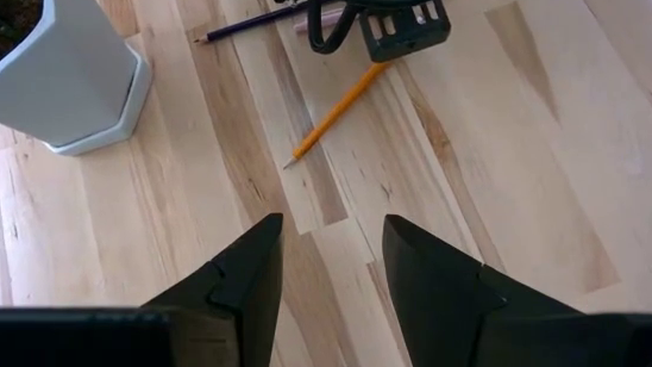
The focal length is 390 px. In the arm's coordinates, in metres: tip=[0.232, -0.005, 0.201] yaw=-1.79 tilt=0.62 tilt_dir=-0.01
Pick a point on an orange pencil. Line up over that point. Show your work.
Orange pencil: pixel (343, 105)
Where the gripper would land: (357, 256)
Error right in the picture: about -0.008 m
Error up in the picture: about 0.133 m
Picture right, in the arm's axes = (cos(yaw), sin(yaw)) = (cos(-1.79), sin(-1.79)) = (-0.217, -0.976)
Picture up, in the arm's axes = (-sin(yaw), cos(yaw)) = (0.976, -0.217)
Move = error right * picture right + error up * picture up = -0.008 * (-0.217, -0.976) + 0.133 * (0.976, -0.217) = (0.132, -0.021) m
Goal = tip + move = (0.232, -0.005) + (0.132, -0.021) = (0.364, -0.026) m
Length of the move = sqrt(0.132^2 + (-0.021)^2) = 0.134 m
Lined up before moving (within 0.02 m)? 0.134 >= 0.02, so no
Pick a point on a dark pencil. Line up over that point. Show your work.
Dark pencil: pixel (282, 13)
Where the gripper would land: (357, 256)
Error right in the picture: about -0.064 m
Error up in the picture: about 0.232 m
Picture right, in the arm's axes = (cos(yaw), sin(yaw)) = (cos(-1.79), sin(-1.79)) = (-0.217, -0.976)
Picture up, in the arm's axes = (-sin(yaw), cos(yaw)) = (0.976, -0.217)
Move = error right * picture right + error up * picture up = -0.064 * (-0.217, -0.976) + 0.232 * (0.976, -0.217) = (0.240, 0.012) m
Goal = tip + move = (0.232, -0.005) + (0.240, 0.012) = (0.472, 0.007) m
Length of the move = sqrt(0.240^2 + 0.012^2) = 0.240 m
Lined up before moving (within 0.02 m)? 0.240 >= 0.02, so no
